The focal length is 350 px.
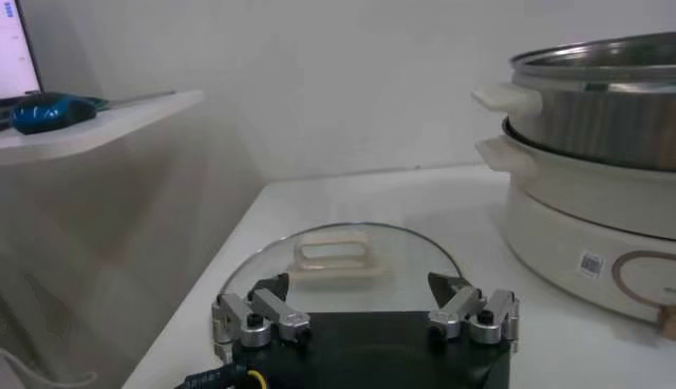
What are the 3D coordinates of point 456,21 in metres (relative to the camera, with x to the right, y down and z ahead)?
(0.199, -0.303, 0.594)

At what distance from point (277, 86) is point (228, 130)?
0.137m

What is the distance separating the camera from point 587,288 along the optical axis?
309 mm

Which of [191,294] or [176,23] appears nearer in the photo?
[191,294]

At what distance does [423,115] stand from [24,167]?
87.2cm

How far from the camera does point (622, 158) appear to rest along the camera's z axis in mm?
254

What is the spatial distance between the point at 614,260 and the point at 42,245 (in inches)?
43.91

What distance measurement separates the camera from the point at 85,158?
74.6cm

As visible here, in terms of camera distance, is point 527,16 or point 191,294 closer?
point 191,294

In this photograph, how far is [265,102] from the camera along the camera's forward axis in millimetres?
676

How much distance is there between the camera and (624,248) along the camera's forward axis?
27.5 cm

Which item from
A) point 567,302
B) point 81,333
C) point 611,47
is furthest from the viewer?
point 81,333

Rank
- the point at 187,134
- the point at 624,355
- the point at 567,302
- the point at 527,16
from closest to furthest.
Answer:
the point at 624,355 → the point at 567,302 → the point at 527,16 → the point at 187,134

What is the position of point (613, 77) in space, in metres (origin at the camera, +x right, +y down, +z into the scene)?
(0.195, -0.086, 0.246)

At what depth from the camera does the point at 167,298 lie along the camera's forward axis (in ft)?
2.914

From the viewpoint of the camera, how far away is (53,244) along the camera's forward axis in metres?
0.842

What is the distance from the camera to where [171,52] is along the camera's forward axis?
0.651 meters

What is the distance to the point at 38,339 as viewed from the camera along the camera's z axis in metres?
0.984

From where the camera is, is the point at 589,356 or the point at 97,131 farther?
the point at 97,131

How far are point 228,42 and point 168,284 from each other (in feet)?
1.971

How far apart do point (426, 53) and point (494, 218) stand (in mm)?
321

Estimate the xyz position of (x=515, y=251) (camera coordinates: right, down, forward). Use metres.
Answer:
(0.198, 0.060, 0.392)

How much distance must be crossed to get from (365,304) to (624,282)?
8.96 inches
